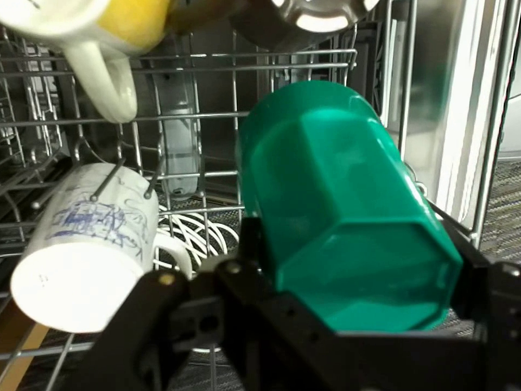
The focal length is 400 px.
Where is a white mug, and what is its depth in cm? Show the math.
Pixel: (103, 217)
Endpoints: (11, 295), (159, 205)
Size in the image = sqrt((159 - 11)^2 + (295 - 205)^2) = 173 px
Physical size ≈ 11.7 cm
Depth = focal length * physical size / size in the image = 400 * 11.7 / 173 = 27.1 cm
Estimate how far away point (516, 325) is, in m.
0.09
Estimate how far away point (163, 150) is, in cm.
35.4
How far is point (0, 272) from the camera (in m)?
0.36
